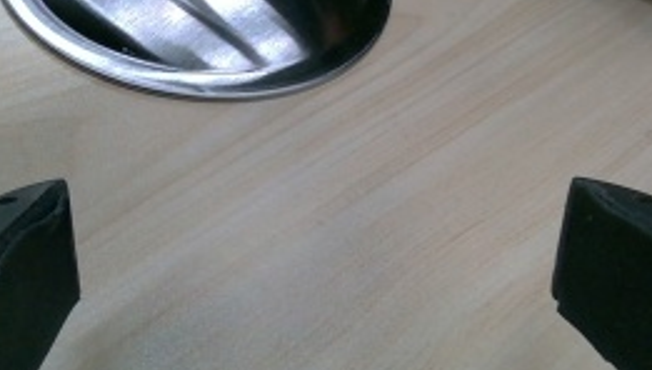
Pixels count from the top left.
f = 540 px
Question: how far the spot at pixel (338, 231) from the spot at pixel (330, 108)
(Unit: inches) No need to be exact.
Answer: 2 inches

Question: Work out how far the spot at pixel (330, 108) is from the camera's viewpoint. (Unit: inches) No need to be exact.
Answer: 7 inches

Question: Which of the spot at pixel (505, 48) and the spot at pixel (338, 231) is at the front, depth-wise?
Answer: the spot at pixel (338, 231)

